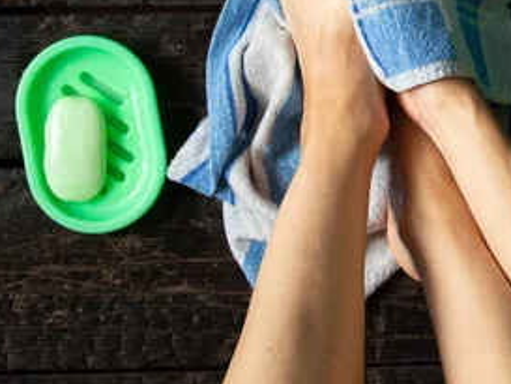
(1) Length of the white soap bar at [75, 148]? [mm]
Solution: 70 millimetres.
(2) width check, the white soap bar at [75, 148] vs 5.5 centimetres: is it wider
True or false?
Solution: False.
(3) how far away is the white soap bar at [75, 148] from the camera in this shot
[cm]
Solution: 101.7 centimetres.
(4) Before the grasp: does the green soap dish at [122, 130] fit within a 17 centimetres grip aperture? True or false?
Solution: True.
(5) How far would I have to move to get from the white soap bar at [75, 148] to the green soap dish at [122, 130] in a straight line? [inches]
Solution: 1.5 inches.
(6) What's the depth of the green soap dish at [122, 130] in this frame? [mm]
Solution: 1045 millimetres.
